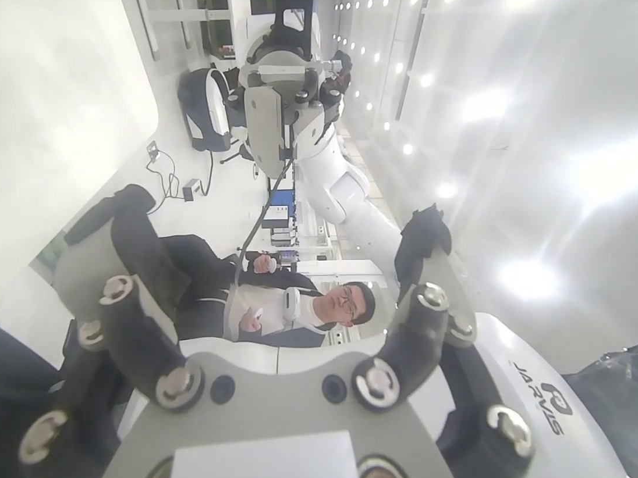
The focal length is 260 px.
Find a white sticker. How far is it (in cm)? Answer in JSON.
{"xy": [308, 474], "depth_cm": 4.7}
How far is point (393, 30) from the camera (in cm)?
562.0
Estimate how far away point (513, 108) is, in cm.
360.2
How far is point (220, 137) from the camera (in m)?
2.317
